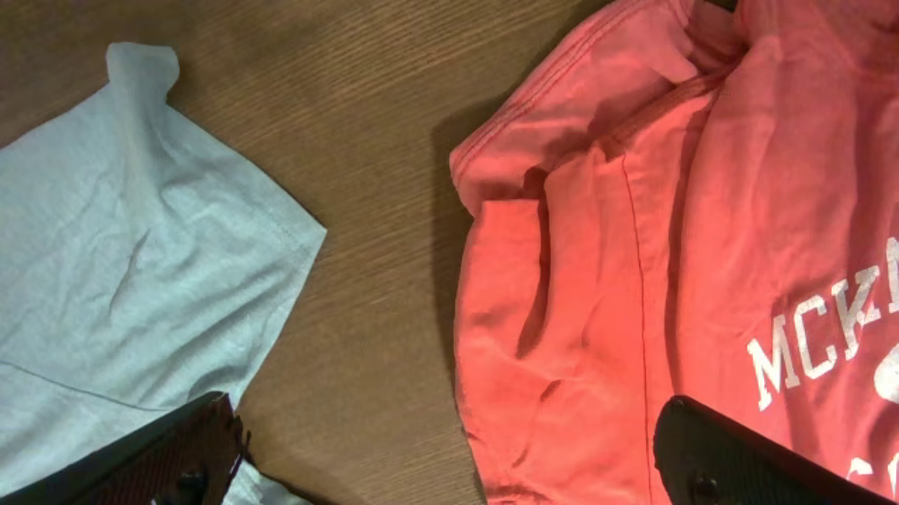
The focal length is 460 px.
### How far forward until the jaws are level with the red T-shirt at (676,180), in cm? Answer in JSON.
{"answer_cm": 16.2}

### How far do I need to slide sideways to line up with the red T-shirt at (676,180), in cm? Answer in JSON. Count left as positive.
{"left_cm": -12.1}

